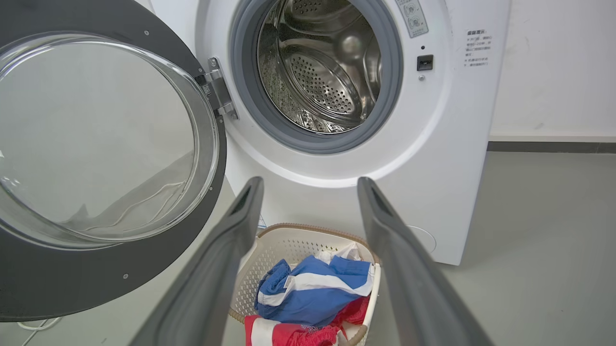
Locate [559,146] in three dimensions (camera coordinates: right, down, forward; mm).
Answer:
(925, -87, 821)

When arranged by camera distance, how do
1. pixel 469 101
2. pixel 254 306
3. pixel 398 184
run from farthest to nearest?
pixel 254 306
pixel 398 184
pixel 469 101

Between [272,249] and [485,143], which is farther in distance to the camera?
[272,249]

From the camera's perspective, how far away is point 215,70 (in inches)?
20.28

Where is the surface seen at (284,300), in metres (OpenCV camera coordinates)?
(-0.045, 0.275, 0.498)

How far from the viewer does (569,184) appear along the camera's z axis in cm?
70.1

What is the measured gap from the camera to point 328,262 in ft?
1.844

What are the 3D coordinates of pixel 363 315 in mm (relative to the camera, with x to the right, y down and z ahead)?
(116, 296, 475)

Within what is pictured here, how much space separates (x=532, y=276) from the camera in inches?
20.20

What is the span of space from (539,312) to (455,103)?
475 millimetres

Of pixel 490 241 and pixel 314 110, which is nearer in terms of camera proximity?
pixel 490 241

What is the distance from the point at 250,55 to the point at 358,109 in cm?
44.5

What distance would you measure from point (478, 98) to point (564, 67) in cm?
70.8

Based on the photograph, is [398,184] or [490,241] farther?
[490,241]

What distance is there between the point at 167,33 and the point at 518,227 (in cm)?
94.5

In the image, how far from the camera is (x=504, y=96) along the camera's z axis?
2.668 ft

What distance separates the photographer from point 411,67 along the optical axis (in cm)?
37.4

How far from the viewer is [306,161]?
56.5 centimetres

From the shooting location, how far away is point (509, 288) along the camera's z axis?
19.94 inches

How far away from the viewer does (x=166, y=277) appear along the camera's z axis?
717 millimetres

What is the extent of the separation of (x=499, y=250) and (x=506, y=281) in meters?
0.087

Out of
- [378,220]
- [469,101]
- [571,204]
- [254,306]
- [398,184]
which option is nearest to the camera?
[378,220]

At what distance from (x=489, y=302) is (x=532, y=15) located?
828 mm
